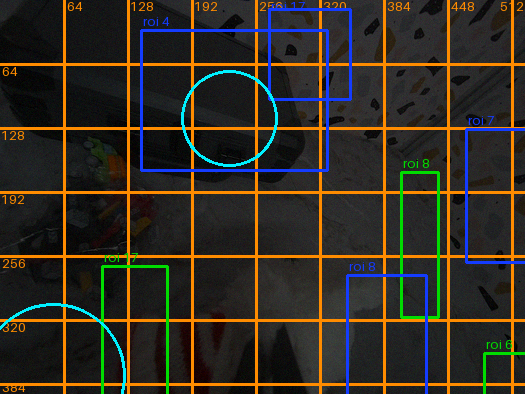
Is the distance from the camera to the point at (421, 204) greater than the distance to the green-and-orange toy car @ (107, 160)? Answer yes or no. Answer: yes
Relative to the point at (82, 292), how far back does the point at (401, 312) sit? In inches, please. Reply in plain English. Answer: The point at (401, 312) is farther by 6.6 inches.
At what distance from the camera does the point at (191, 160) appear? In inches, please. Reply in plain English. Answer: It's 11.9 inches away.
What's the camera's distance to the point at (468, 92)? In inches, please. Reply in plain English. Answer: The point at (468, 92) sits about 23.4 inches away.
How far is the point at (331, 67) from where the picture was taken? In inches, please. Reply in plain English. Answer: I'd say 19.2 inches.
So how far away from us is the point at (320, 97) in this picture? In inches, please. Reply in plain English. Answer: Estimated at 21.3 inches.
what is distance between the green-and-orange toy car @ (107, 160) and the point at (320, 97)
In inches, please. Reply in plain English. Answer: Close to 18.2 inches.
